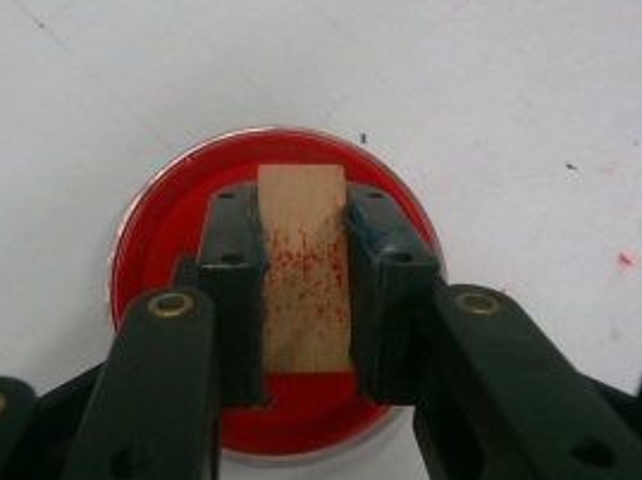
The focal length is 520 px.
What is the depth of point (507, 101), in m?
0.14
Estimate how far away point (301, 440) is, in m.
0.11
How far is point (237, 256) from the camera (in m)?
0.08
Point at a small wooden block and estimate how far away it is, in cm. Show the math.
Pixel: (301, 189)
Endpoints: (301, 164), (307, 372)
Apparent size = sqrt((307 - 301)^2 + (372 - 164)^2) = 208 px
Real size ≈ 4.0 cm
Distance from the camera = focal length * real size / apparent size = 520 * 4.0 / 208 = 10.0 cm
